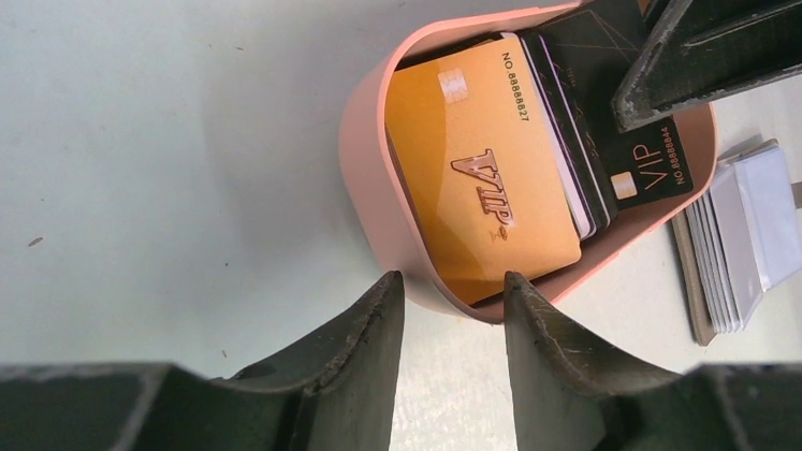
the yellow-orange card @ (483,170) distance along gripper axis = 3.5 cm
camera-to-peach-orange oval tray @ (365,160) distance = 13.4 cm
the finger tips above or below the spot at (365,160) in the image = below
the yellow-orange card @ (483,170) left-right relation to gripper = right
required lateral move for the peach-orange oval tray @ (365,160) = left
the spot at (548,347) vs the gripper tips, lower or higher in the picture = lower
